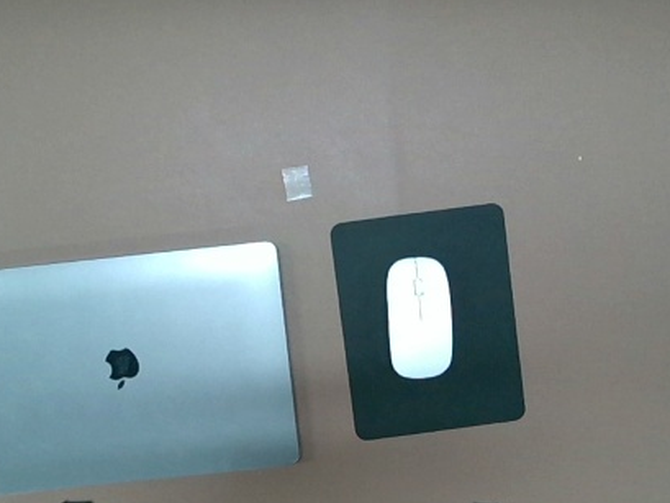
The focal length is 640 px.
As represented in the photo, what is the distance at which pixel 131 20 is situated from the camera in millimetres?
592

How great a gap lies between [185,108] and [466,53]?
0.27 m

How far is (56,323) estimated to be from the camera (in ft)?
1.92

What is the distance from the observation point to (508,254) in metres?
0.60

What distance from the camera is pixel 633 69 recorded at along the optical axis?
602 mm

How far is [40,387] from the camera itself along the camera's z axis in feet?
1.92

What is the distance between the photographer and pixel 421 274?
60.0 cm

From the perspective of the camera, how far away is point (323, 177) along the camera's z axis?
597mm

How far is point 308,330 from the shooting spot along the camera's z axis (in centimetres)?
59.8

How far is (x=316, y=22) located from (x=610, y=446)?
1.605 feet

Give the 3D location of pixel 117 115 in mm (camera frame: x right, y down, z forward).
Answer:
(-203, -126, 592)

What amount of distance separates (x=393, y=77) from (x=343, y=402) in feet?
1.01

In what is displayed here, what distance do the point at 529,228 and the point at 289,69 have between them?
0.27 metres

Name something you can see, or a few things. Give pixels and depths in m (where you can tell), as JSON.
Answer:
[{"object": "mat", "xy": [485, 387], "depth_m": 0.602}, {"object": "small clear square", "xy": [298, 182]}]

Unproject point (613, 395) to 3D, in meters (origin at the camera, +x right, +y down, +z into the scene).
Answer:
(0.267, 0.139, 0.605)
